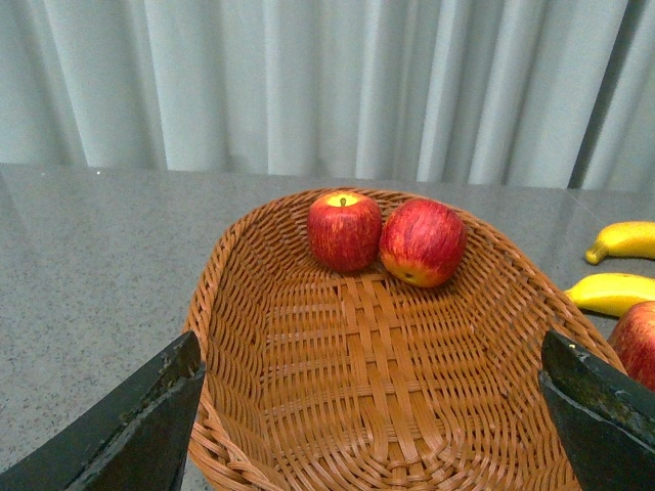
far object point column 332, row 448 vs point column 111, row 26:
point column 111, row 26
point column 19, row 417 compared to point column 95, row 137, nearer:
point column 19, row 417
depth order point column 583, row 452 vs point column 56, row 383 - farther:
point column 56, row 383
